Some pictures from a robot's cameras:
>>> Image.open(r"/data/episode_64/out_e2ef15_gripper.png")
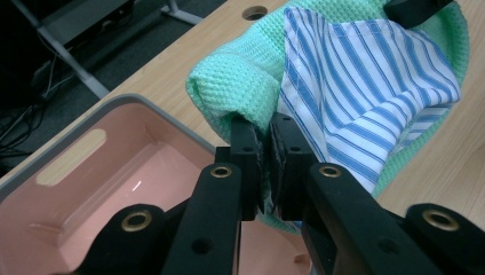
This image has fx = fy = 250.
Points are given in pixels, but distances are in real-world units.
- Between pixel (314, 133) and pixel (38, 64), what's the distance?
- 2.047 m
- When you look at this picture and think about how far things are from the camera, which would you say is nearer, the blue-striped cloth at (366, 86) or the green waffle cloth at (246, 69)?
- the green waffle cloth
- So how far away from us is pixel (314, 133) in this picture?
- 0.106 m
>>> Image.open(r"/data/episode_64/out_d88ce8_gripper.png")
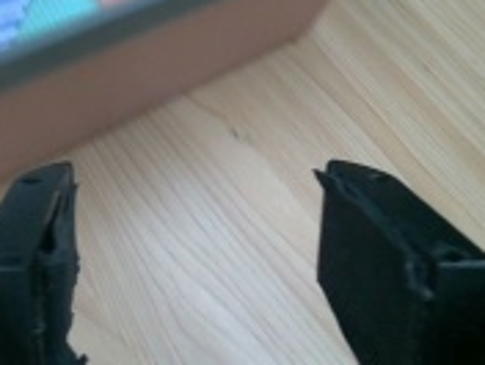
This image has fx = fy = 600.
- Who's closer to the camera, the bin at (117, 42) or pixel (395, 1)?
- the bin at (117, 42)
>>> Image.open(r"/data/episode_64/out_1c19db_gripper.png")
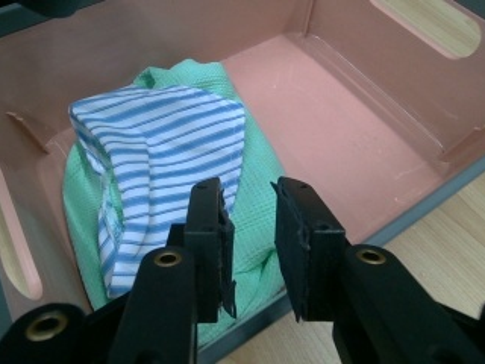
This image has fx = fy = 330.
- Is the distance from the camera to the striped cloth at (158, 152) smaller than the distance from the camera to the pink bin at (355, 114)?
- yep
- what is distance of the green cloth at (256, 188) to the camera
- 0.181 m
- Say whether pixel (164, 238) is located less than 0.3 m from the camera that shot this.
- yep
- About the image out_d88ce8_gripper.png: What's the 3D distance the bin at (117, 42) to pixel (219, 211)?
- 0.097 m
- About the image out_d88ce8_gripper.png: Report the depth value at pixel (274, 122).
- 0.286 m
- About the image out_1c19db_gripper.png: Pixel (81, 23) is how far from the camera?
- 0.184 m
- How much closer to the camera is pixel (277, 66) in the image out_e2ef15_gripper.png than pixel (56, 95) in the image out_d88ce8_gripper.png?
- 0.086 m
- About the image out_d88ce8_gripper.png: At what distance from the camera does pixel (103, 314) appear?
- 0.222 m
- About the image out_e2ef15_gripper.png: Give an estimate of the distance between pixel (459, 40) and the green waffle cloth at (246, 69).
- 0.138 m
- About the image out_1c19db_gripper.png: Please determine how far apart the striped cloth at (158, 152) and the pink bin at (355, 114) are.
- 0.145 m
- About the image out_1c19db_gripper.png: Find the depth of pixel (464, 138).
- 0.212 m
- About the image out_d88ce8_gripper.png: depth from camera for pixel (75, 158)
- 0.248 m
